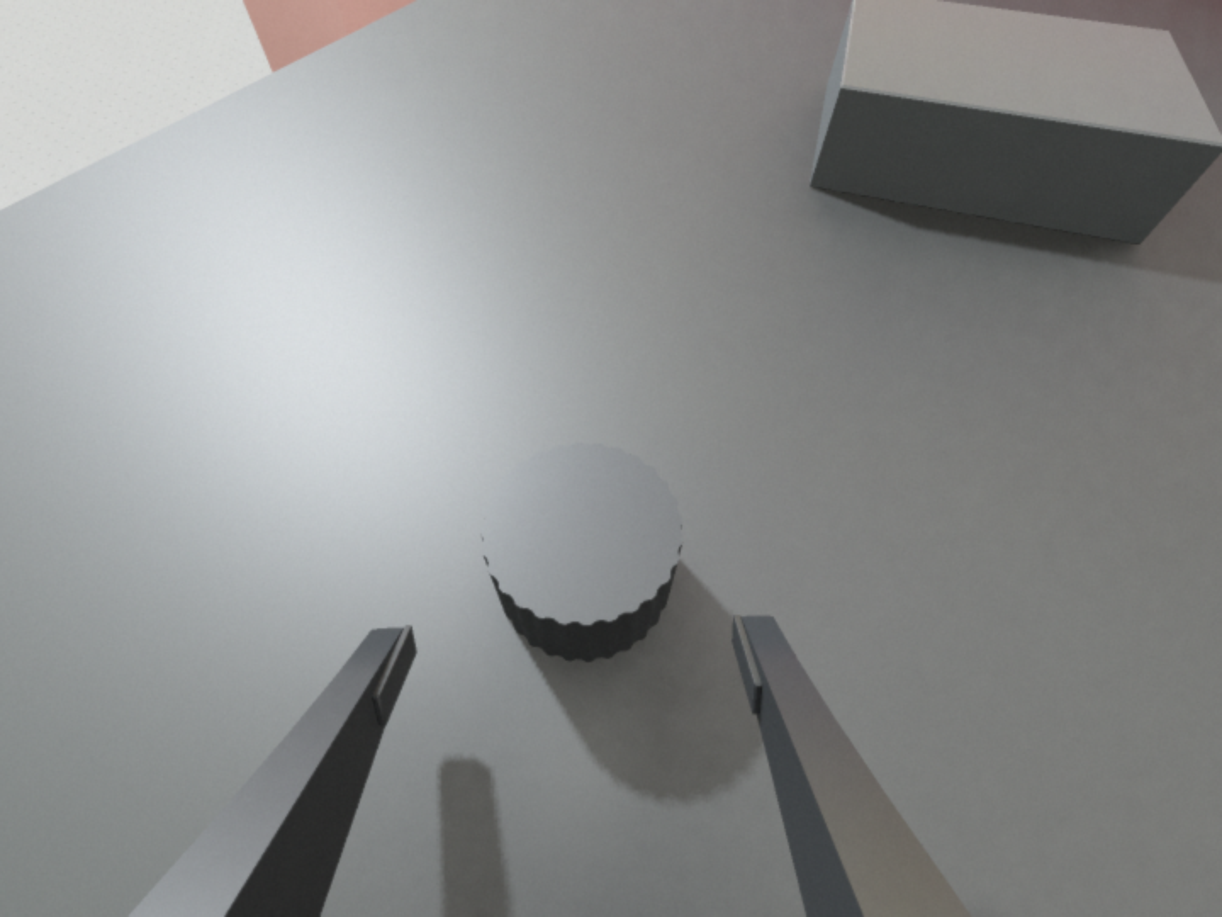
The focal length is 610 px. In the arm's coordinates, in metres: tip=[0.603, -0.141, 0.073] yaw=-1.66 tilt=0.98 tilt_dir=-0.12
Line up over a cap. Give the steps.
Cap: at (582, 549)
Spot straight below the gripper: (576, 660)
Error right in the picture ~ 0.002 m
Error up in the picture ~ 0.016 m
Picture right, in the arm's axes = (cos(yaw), sin(yaw)) = (cos(-1.66), sin(-1.66)) = (-0.089, -0.996)
Picture up, in the arm's axes = (-sin(yaw), cos(yaw)) = (0.996, -0.089)
Move = error right * picture right + error up * picture up = 0.002 * (-0.089, -0.996) + 0.016 * (0.996, -0.089) = (0.016, -0.003) m
Goal = tip + move = (0.603, -0.141) + (0.016, -0.003) = (0.619, -0.144) m
Length of the move = sqrt(0.016**2 + (-0.003)**2) = 0.016 m
Lined up already (within 0.02 m)? 0.016 < 0.02, so yes
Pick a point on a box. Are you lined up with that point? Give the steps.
Box: at (1014, 118)
Spot straight below the gripper: (576, 660)
Error right in the picture ~ 0.151 m
Error up in the picture ~ 0.172 m
Picture right, in the arm's axes = (cos(yaw), sin(yaw)) = (cos(-1.66), sin(-1.66)) = (-0.089, -0.996)
Picture up, in the arm's axes = (-sin(yaw), cos(yaw)) = (0.996, -0.089)
Move = error right * picture right + error up * picture up = 0.151 * (-0.089, -0.996) + 0.172 * (0.996, -0.089) = (0.158, -0.166) m
Goal = tip + move = (0.603, -0.141) + (0.158, -0.166) = (0.761, -0.307) m
Length of the move = sqrt(0.158**2 + (-0.166)**2) = 0.229 m
Lined up (within 0.02 m)? 0.229 >= 0.02, so no
